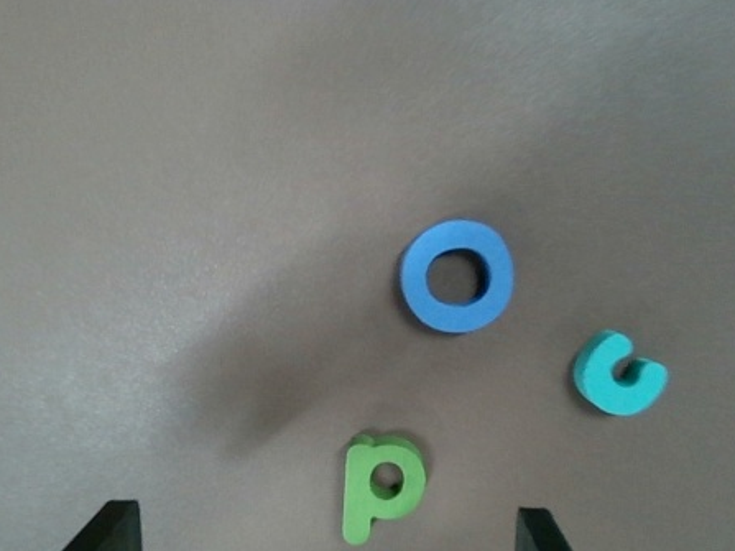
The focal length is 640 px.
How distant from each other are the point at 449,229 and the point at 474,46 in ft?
0.17

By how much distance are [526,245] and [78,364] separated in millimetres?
140

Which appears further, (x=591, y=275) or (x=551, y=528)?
(x=591, y=275)

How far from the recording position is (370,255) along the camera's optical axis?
0.626 feet

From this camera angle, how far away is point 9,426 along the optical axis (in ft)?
0.64

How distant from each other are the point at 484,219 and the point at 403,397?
0.06 meters

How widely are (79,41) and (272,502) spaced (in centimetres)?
14.8

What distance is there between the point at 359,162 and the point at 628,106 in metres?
0.08

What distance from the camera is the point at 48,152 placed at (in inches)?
7.30

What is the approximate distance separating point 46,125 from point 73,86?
14mm

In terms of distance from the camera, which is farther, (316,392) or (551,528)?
(316,392)

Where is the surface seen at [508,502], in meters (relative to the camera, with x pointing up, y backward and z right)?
(-0.072, -0.200, 0.045)

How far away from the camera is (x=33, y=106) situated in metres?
0.18

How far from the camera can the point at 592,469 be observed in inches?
7.87

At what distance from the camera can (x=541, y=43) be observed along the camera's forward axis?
7.32 inches

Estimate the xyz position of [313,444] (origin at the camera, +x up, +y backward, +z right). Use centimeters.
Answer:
(-5.3, -19.7, -1.7)

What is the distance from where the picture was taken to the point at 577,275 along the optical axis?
19.3 cm

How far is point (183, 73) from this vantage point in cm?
18.4

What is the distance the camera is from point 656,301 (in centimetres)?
19.5

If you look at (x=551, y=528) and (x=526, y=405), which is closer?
(x=551, y=528)

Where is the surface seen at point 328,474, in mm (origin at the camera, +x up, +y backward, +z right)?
(-63, -198, -12)
